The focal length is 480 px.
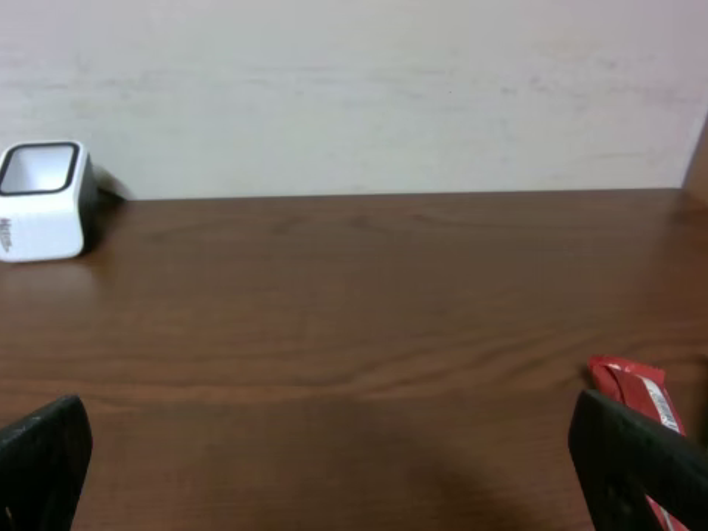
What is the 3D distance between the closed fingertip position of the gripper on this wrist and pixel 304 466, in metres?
0.202

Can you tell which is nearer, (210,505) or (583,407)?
(583,407)

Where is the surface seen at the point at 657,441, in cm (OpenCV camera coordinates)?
(4.6, 2.7, 7.5)

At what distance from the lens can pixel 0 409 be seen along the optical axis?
296mm

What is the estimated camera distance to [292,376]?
1.115ft

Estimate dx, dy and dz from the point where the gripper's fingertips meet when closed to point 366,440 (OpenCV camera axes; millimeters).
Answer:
(14, 74, 202)

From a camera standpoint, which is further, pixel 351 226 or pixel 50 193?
pixel 351 226

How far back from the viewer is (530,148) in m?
0.636

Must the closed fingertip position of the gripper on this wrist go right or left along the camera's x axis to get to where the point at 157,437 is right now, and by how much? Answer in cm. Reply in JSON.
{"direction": "left", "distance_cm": 11.6}

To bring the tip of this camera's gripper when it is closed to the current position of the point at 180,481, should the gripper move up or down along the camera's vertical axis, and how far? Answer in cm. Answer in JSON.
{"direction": "down", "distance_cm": 8.8}

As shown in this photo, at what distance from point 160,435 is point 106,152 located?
399 mm

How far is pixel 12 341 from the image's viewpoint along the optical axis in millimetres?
350

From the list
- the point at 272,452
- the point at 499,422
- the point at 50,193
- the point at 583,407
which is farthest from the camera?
the point at 50,193

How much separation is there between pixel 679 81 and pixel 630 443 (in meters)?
0.698

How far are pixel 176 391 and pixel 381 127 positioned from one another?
0.404 meters

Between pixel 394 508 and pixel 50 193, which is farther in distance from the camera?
pixel 50 193

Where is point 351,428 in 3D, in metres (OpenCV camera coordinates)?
(-0.002, 0.103, 0.304)

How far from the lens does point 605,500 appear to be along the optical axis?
89 mm

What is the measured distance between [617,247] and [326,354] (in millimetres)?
363

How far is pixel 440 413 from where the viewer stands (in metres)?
0.320

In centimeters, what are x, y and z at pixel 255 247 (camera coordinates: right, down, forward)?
(-10.4, -2.0, 50.1)

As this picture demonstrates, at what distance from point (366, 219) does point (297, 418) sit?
12.09 inches

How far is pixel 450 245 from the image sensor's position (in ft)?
1.715

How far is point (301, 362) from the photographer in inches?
13.94

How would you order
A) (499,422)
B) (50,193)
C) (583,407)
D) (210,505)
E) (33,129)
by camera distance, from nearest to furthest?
(583,407)
(210,505)
(499,422)
(50,193)
(33,129)

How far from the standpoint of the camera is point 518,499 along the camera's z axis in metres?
0.270

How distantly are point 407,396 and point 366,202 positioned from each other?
329 mm
